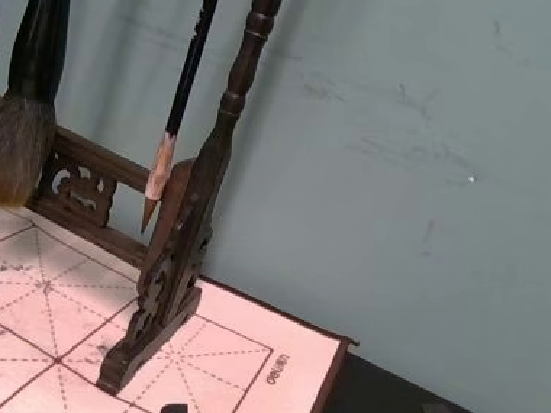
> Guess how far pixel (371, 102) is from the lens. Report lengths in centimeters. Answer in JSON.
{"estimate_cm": 38.2}
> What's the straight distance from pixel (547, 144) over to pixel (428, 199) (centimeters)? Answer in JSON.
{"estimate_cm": 8.1}
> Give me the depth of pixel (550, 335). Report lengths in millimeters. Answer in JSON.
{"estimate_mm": 389}
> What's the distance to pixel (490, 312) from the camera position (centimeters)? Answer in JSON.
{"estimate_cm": 39.7}
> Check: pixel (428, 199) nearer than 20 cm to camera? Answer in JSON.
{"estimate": false}
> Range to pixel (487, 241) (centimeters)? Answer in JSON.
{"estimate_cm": 38.5}
